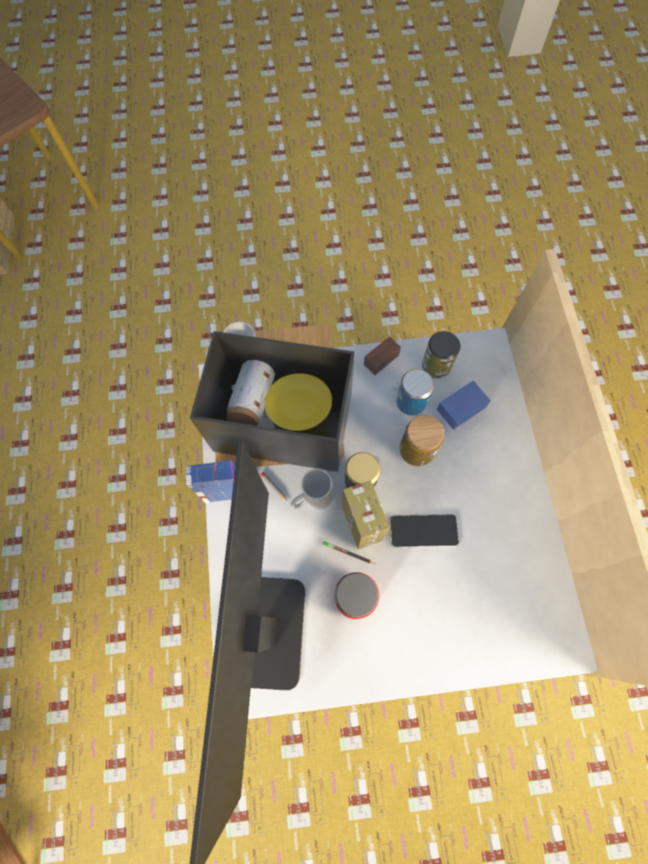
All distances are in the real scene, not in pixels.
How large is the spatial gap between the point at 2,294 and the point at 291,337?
1.467 metres

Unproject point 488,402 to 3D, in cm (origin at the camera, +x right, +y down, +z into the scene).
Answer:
(38.5, -7.0, 125.9)

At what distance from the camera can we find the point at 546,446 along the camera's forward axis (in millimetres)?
1216

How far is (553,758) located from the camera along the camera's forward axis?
1577 mm

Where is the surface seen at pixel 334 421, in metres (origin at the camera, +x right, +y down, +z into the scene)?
(0.025, -0.025, 1.294)

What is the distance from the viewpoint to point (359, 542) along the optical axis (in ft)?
3.625

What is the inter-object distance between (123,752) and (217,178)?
7.146 ft

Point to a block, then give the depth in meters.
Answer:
[381, 355], 1.304 meters

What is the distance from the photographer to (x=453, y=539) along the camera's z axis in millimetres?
1189

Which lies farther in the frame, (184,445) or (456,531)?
(184,445)

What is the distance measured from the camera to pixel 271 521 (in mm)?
1219

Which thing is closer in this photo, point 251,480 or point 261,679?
point 251,480

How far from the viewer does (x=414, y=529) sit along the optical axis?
119.8 centimetres

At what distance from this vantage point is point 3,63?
194.2 centimetres

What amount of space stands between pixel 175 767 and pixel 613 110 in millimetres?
3097

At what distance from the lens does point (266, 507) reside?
1.077m

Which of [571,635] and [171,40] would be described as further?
[171,40]

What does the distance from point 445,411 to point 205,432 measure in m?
0.550

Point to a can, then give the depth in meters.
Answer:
[440,353], 1.230 meters
